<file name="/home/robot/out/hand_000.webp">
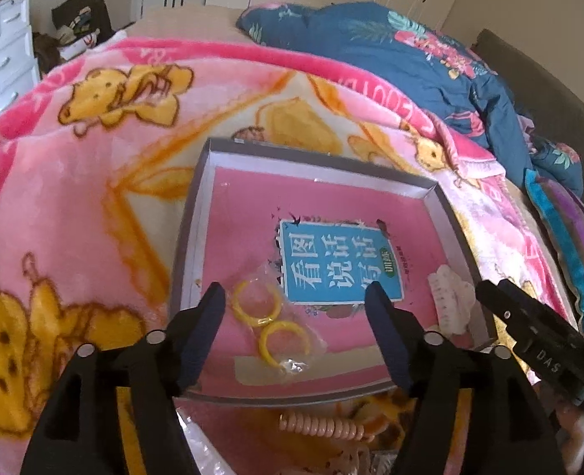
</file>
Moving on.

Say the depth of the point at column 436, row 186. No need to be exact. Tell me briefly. 32 cm from the camera.
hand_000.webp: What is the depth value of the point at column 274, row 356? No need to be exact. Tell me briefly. Estimated at 17 cm.
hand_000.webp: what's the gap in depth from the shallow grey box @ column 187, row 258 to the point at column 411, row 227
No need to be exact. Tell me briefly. I'd say 12 cm.
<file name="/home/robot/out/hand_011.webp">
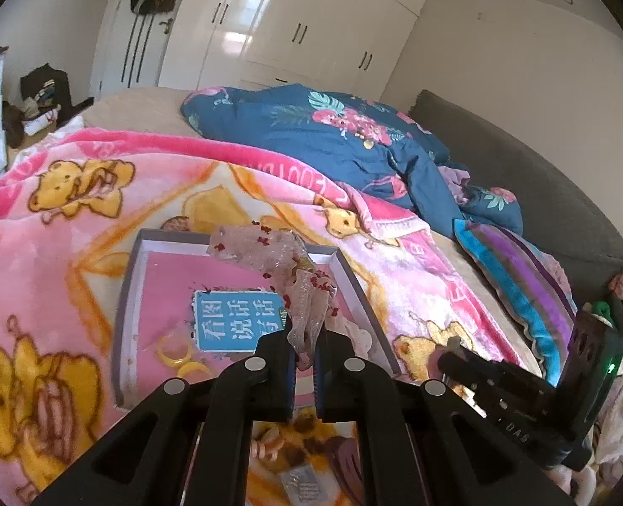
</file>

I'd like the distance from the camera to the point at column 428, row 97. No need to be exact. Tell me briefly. Close to 183 cm.
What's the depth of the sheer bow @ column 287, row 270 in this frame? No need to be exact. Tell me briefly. Roughly 12 cm.
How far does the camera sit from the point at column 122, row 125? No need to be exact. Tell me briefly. 60 cm from the camera.
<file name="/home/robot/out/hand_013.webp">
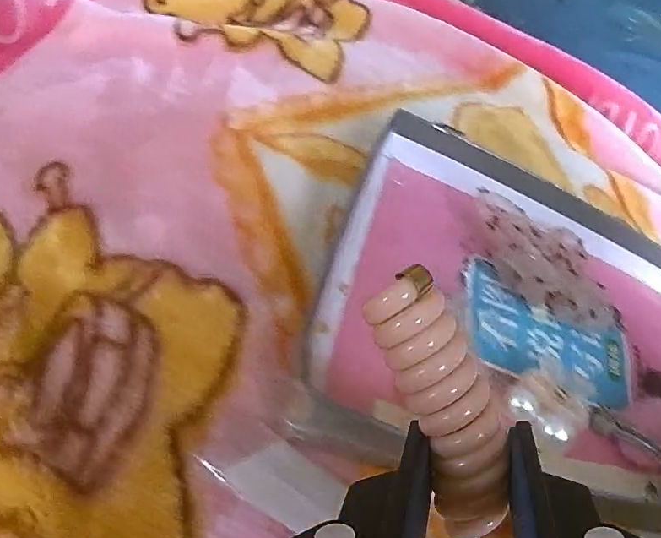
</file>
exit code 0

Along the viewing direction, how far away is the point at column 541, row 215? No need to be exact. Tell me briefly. Somewhere near 36 cm.
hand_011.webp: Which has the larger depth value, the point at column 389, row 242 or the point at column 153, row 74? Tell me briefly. It would be the point at column 153, row 74.
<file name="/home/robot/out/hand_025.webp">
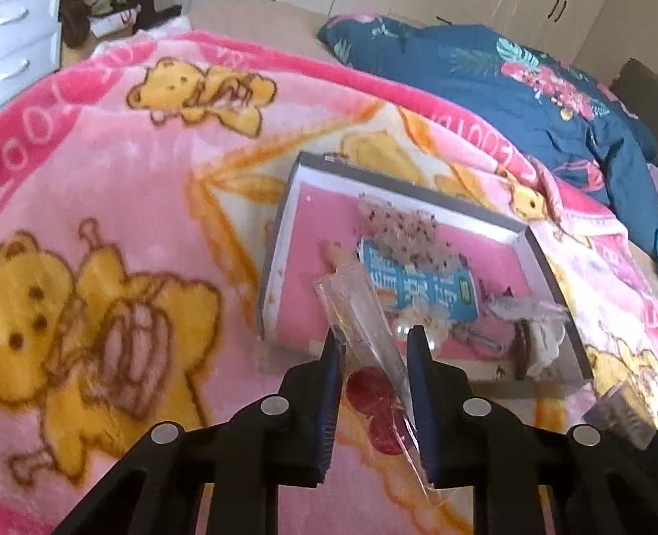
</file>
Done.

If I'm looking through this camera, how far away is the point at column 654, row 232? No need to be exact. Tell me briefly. I'd estimate 59 cm.
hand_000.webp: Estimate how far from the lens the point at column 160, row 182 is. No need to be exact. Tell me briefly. 23 cm, roughly.
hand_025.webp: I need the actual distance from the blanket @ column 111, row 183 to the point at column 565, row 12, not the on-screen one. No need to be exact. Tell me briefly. I'd say 317 cm.
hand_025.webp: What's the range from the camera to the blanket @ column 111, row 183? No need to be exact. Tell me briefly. The blanket @ column 111, row 183 sits about 29 cm away.
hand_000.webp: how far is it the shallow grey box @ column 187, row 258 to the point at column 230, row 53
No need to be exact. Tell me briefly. Just about 43 cm.
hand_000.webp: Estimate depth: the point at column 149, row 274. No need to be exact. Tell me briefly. That's 18 cm.
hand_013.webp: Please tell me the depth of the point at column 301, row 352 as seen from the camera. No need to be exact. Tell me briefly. Close to 20 cm.
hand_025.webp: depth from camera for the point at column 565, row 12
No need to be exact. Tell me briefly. I'd estimate 184 cm.
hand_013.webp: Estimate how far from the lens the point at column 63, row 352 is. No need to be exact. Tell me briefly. 20 cm.
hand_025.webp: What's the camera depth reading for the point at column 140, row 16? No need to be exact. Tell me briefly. The camera is 139 cm from the point at column 140, row 16.
